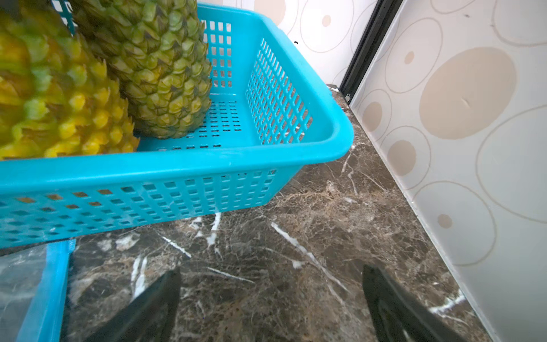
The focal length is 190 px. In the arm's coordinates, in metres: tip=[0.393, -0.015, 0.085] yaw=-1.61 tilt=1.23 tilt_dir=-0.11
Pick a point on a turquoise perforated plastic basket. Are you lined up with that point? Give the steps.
Turquoise perforated plastic basket: pixel (276, 125)
Going straight down, the gripper lands at: (255, 308)
Offset right in the image: about 0.005 m
Offset up in the image: about 0.145 m
Image right, in the arm's axes = (cos(yaw), sin(yaw)) = (cos(-1.61), sin(-1.61)) = (-0.039, -0.999)
Image up, in the arm's axes = (-sin(yaw), cos(yaw)) = (0.999, -0.039)
Move = offset right * image right + offset up * image up = 0.005 * (-0.039, -0.999) + 0.145 * (0.999, -0.039) = (0.145, -0.011) m
Target = tip + move = (0.393, -0.015) + (0.145, -0.011) = (0.538, -0.026) m
Distance to move = sqrt(0.145^2 + (-0.011)^2) = 0.145 m
Lined up (within 0.02 m)? 0.145 >= 0.02, so no
